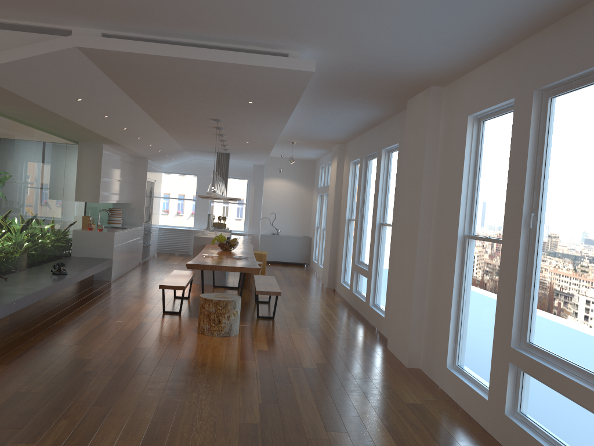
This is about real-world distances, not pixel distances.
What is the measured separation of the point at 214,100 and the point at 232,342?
2559 millimetres

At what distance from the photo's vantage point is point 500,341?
138 inches

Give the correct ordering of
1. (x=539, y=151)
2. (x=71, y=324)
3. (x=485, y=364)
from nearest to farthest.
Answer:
1. (x=539, y=151)
2. (x=485, y=364)
3. (x=71, y=324)

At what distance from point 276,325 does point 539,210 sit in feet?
12.4

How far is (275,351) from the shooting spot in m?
5.18

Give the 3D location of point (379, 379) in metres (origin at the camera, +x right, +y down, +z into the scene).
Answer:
(0.73, 1.38, 4.55)

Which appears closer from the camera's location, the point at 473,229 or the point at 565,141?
the point at 565,141

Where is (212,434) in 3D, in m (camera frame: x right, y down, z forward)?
(-0.53, 1.32, 3.23)

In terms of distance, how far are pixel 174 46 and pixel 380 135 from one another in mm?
3830

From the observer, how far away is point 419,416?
378 centimetres

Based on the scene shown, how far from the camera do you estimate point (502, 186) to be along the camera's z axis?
388 cm

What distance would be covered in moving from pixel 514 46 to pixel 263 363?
3331 mm

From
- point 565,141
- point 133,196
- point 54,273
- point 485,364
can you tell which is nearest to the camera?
point 565,141

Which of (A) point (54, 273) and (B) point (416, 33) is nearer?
(B) point (416, 33)

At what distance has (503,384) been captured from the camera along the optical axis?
135 inches

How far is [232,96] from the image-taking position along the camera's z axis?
5194mm

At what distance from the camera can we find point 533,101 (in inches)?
131

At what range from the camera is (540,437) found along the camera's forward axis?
3.06m

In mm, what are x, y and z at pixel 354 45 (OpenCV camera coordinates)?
(430, -1334, 3871)

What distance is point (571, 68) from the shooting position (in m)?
2.95

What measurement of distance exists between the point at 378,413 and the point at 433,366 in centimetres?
108

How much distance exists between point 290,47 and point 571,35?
198 centimetres

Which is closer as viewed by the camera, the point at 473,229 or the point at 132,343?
the point at 473,229
